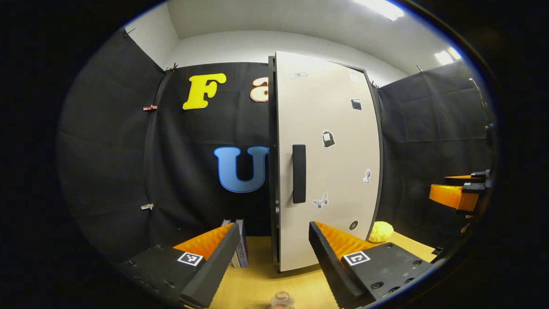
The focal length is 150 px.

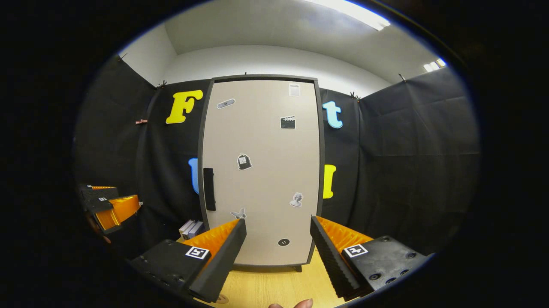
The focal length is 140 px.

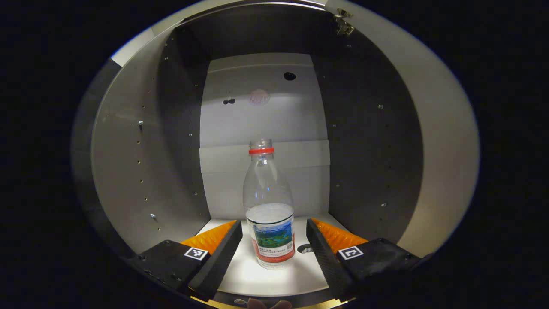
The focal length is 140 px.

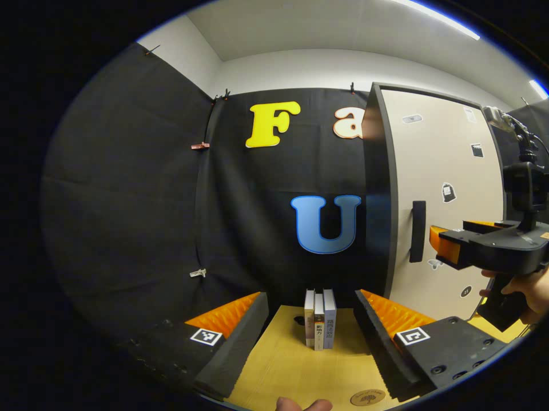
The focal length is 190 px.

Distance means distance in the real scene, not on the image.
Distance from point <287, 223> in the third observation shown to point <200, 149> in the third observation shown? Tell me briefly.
It comes to 29.3 cm.
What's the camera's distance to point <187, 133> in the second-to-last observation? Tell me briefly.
Estimated at 26.5 cm.
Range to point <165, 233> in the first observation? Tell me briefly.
It's 65.3 cm away.
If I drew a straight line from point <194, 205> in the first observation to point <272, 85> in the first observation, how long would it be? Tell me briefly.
It's about 84.0 cm.
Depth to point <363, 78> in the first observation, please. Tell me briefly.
Around 40.9 cm.
